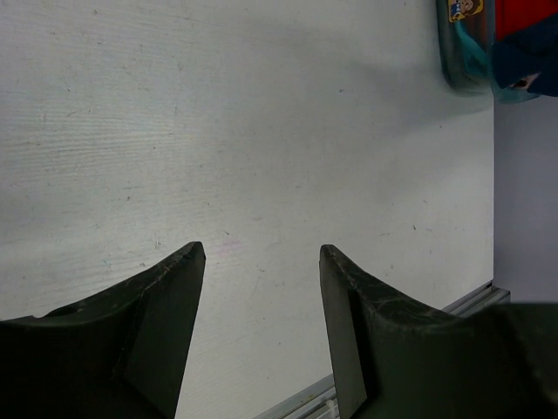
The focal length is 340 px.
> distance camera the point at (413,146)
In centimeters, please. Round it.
~49 cm
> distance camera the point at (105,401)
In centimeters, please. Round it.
~7 cm
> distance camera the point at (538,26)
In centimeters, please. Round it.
~40 cm
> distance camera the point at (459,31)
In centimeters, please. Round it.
~48 cm
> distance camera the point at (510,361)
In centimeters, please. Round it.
~3 cm
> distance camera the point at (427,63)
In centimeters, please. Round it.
~50 cm
